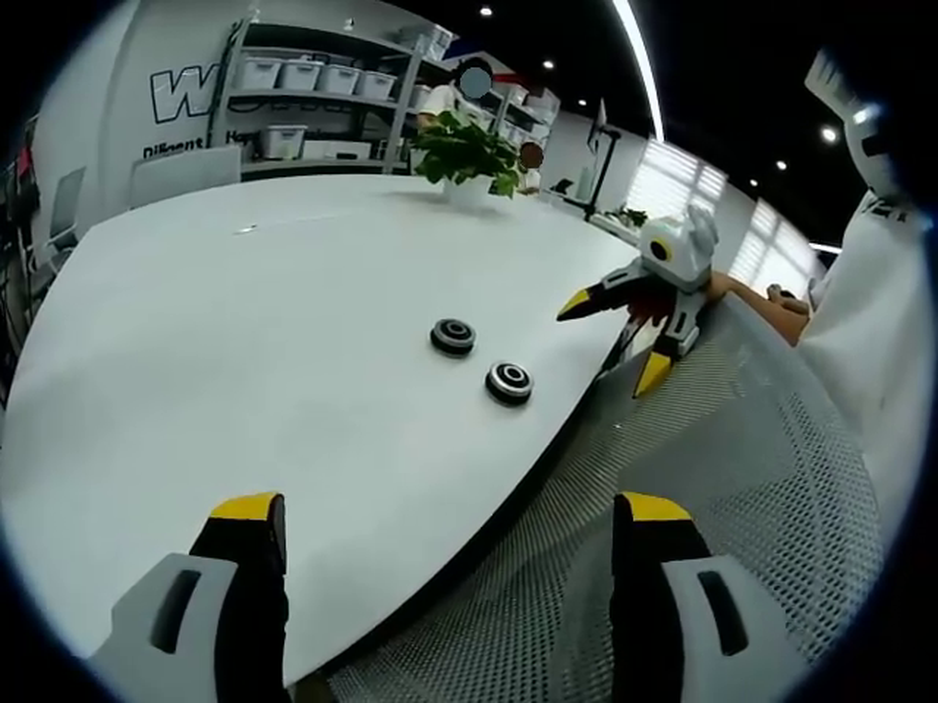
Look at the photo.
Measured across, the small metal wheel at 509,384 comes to 4.1 cm.
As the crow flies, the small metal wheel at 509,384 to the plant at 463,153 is 79.2 cm.
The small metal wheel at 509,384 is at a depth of 26.2 cm.
